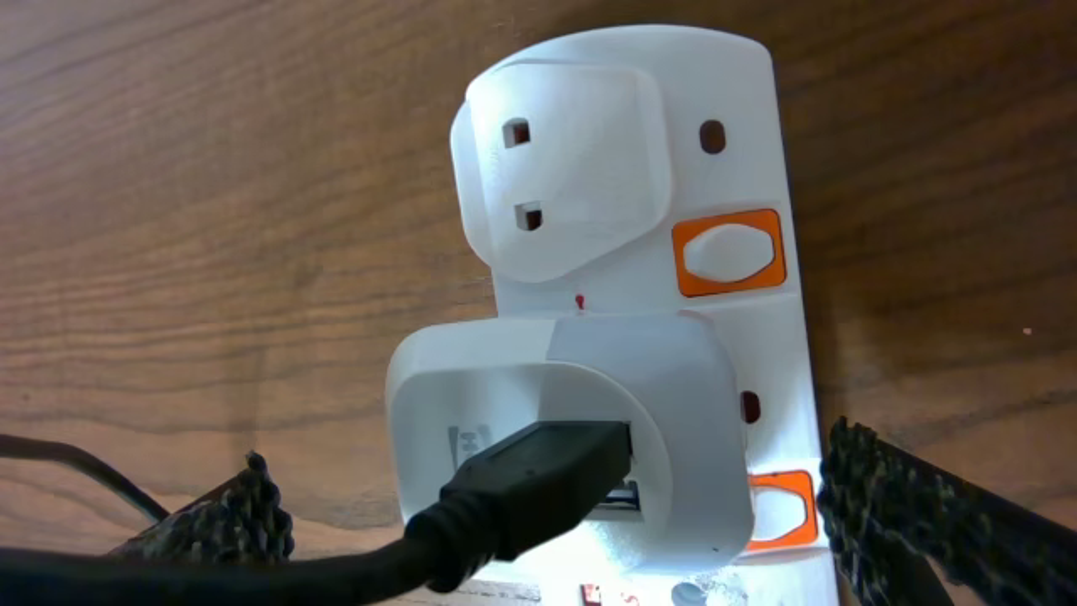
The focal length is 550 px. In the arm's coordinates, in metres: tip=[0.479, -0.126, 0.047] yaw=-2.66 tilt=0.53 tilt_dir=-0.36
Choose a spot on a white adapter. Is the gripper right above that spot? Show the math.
White adapter: pixel (618, 160)
Going straight down, the gripper lands at: (612, 418)
Gap right in the image ~ 0.009 m
Gap up in the image ~ 0.062 m
Image right, in the arm's axes = (cos(yaw), sin(yaw)) = (cos(-2.66), sin(-2.66)) = (-0.886, -0.463)
Image up, in the arm's axes = (-sin(yaw), cos(yaw)) = (0.463, -0.886)
Move = gap right * image right + gap up * image up = 0.009 * (-0.886, -0.463) + 0.062 * (0.463, -0.886) = (0.021, -0.059) m
Target = tip + move = (0.479, -0.126) + (0.021, -0.059) = (0.500, -0.185) m
Length of the move = sqrt(0.021**2 + (-0.059)**2) = 0.063 m
Lined up (within 0.02 m)? 0.063 >= 0.02, so no
